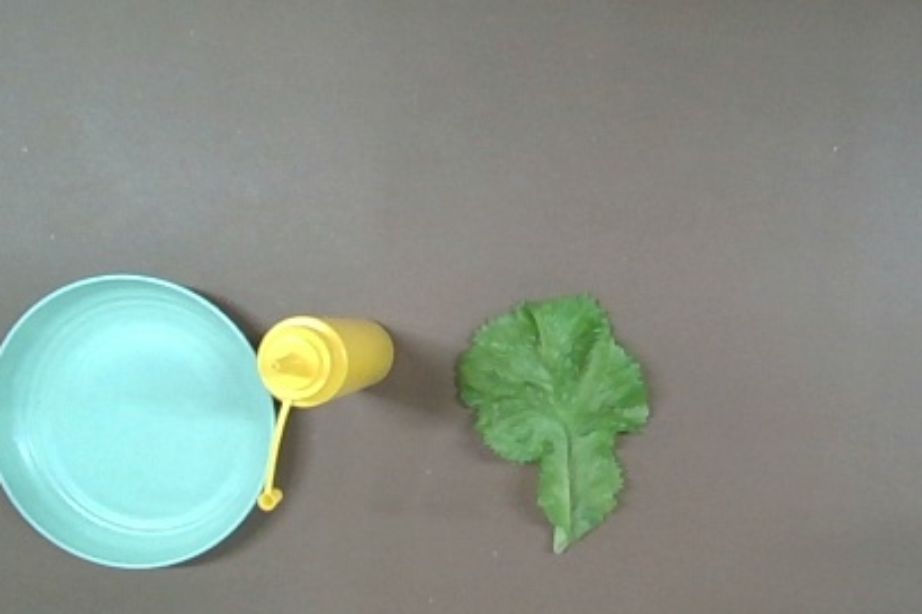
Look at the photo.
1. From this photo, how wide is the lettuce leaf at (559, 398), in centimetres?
11.1
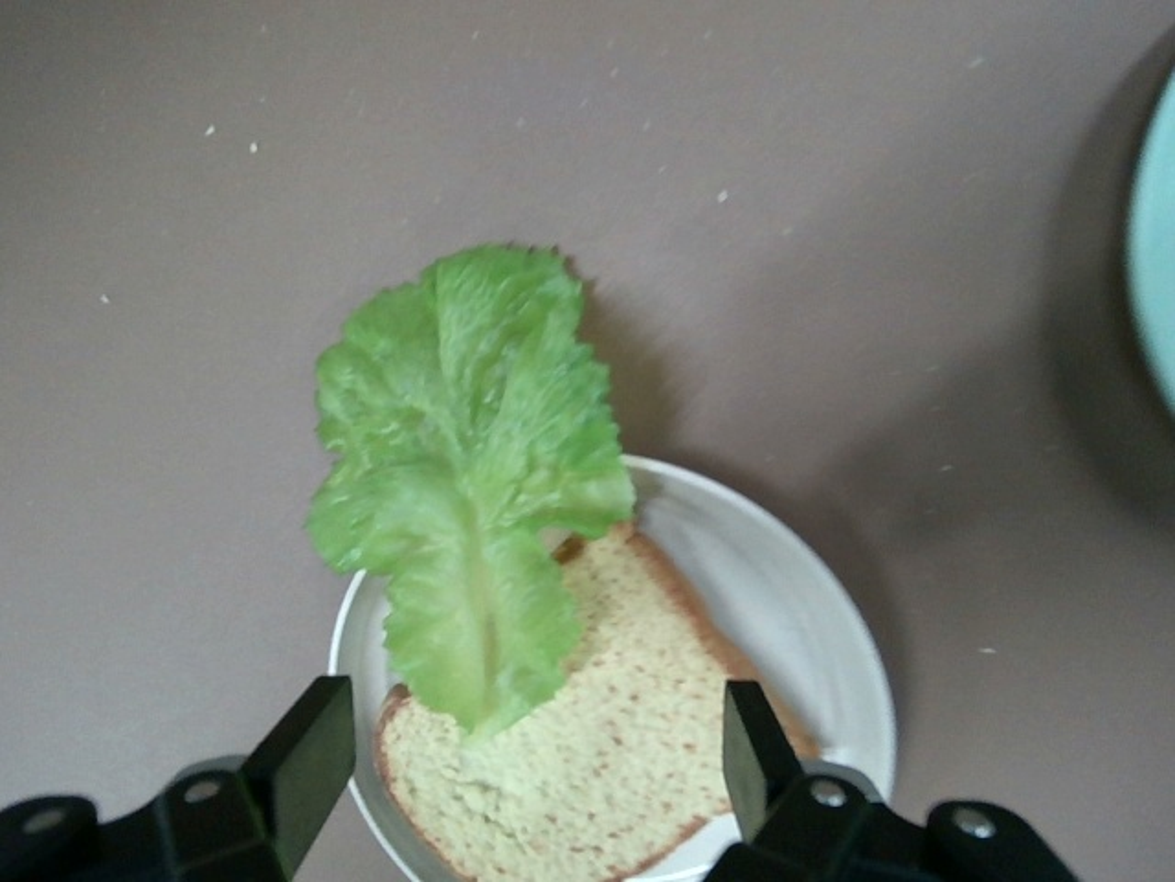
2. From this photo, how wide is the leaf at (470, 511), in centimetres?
10.4
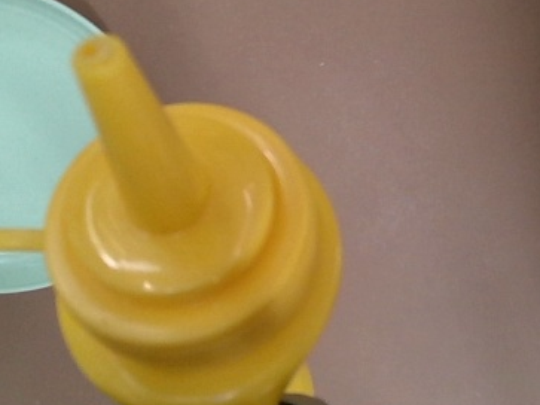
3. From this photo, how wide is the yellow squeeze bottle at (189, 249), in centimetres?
5.2
